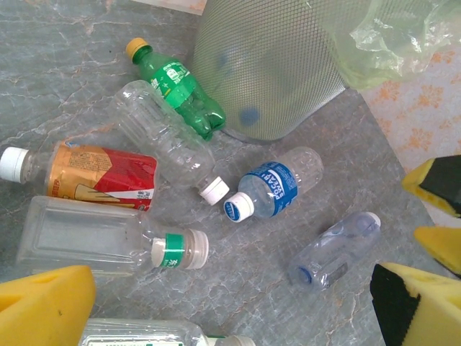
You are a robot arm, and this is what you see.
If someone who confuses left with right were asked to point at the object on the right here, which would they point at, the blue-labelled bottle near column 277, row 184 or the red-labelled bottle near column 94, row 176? the red-labelled bottle
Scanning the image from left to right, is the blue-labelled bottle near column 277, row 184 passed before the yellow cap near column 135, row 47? no
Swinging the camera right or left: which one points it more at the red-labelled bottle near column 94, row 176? left
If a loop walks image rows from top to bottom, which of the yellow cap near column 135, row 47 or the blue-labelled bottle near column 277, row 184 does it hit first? the yellow cap
